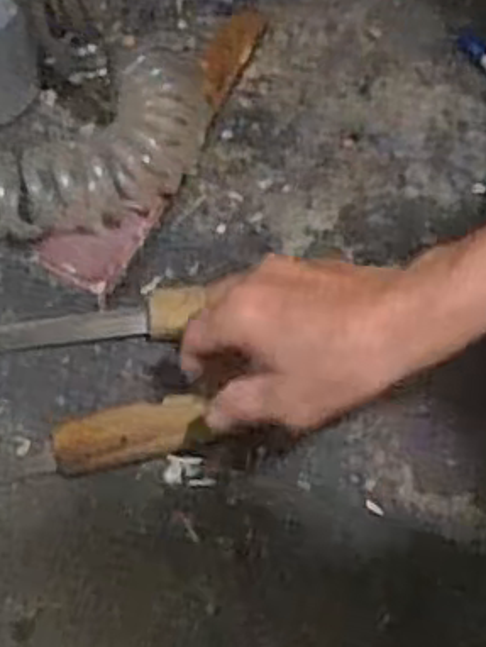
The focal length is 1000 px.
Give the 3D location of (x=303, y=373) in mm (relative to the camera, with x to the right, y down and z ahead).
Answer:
(27, 23, 461)

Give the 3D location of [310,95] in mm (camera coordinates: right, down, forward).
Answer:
(49, -166, 736)

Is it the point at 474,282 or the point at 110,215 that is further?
the point at 110,215

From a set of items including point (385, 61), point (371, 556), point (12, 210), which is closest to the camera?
point (371, 556)

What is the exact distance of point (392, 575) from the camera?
0.56 meters

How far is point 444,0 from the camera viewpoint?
0.80 metres

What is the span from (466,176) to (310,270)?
0.884 ft

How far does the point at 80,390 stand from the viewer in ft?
2.00

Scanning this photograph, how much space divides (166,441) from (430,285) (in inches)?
8.46

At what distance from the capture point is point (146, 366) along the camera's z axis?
2.027ft

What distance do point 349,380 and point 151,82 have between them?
0.928 feet

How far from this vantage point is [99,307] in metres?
0.63

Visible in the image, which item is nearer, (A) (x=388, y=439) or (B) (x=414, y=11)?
(A) (x=388, y=439)

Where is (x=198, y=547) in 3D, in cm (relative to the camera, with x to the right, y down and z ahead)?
(-2.5, 12.6, 56.2)

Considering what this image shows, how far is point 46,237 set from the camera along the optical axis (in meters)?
0.64

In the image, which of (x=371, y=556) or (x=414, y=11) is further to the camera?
(x=414, y=11)

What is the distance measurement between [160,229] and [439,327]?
284 mm

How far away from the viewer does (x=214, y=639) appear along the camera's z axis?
539 mm

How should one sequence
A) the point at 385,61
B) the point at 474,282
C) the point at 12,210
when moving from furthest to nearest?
the point at 385,61 > the point at 12,210 > the point at 474,282

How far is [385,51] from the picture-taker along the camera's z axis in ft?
2.51

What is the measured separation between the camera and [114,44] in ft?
2.50

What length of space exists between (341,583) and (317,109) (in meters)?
0.34

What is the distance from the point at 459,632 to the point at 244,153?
0.35 meters
